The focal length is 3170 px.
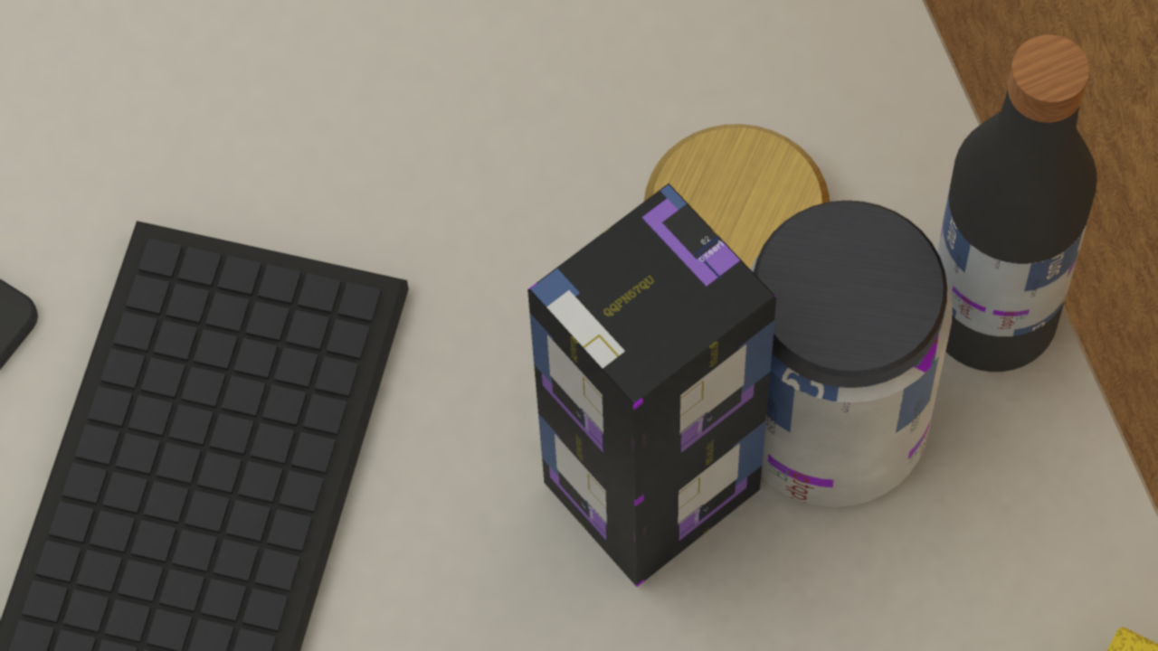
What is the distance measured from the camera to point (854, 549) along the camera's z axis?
4.615 ft

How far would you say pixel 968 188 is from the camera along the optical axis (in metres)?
1.315

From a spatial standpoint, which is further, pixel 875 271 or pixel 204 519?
pixel 204 519

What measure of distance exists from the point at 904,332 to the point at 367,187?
0.310m

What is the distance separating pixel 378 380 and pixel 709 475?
0.175m

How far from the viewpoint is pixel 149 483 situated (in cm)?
141.2

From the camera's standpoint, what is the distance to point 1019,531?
4.621ft

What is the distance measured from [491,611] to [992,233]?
0.915ft

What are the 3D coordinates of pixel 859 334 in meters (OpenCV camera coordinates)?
(0.114, 0.004, 1.290)

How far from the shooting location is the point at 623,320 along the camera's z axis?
1226mm

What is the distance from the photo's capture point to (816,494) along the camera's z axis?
54.99 inches

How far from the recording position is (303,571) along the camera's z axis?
4.570 feet

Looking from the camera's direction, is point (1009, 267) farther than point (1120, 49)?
No

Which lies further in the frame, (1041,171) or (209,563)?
(209,563)

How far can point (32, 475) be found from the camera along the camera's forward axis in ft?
4.690

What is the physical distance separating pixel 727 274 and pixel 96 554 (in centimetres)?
33.7

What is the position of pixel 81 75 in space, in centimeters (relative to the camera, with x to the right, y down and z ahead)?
(-23.7, -11.9, 151.3)

